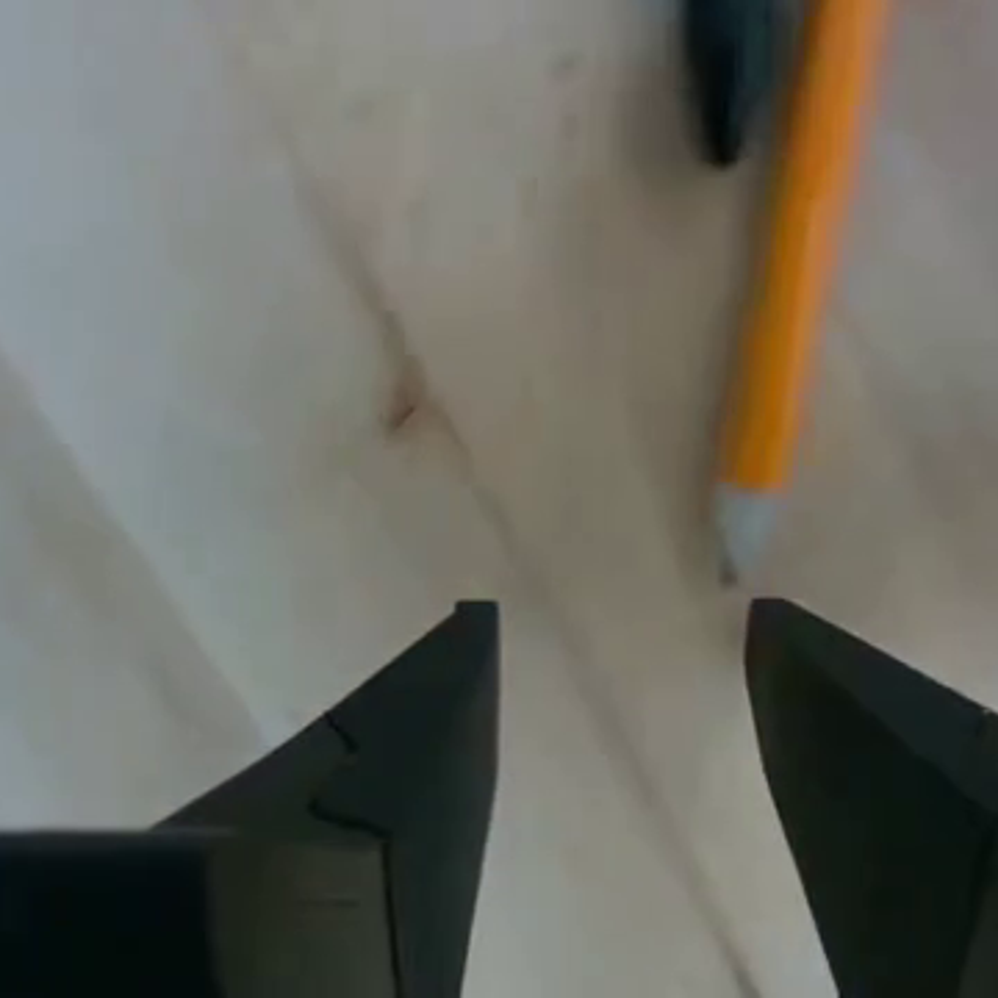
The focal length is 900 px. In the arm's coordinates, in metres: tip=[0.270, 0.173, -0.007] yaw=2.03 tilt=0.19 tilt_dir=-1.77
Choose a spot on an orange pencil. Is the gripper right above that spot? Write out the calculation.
Orange pencil: at (799, 264)
Going straight down, the gripper lands at: (646, 630)
Error right in the image ≈ 0.016 m
Error up in the image ≈ 0.046 m
Image right, in the arm's axes = (cos(yaw), sin(yaw)) = (cos(2.03), sin(2.03)) = (-0.443, 0.896)
Image up, in the arm's axes = (-sin(yaw), cos(yaw)) = (-0.896, -0.443)
Move = error right × image right + error up × image up = 0.016 × (-0.443, 0.896) + 0.046 × (-0.896, -0.443) = (-0.048, -0.006) m
New position = tip + move = (0.270, 0.173) + (-0.048, -0.006) = (0.222, 0.167) m
Length of the move = √((-0.048)² + (-0.006)²) = 0.048 m
Lined up (within 0.02 m)? 0.048 ≥ 0.02, so no
